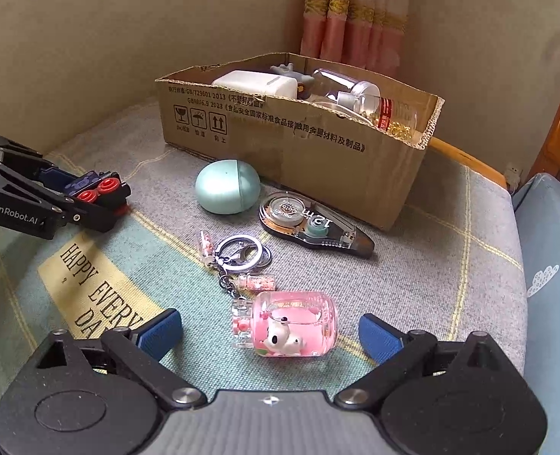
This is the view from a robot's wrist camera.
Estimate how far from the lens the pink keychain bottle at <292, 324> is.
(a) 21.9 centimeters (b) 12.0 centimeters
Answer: (b)
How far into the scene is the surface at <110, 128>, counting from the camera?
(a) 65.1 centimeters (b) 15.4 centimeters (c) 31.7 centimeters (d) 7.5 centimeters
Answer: (c)
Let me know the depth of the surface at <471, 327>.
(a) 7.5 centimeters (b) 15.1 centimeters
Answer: (b)
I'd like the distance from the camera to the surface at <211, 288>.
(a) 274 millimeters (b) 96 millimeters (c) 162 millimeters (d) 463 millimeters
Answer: (c)
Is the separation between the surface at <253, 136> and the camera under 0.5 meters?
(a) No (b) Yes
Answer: (b)
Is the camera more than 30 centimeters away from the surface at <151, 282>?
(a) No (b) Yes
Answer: (a)
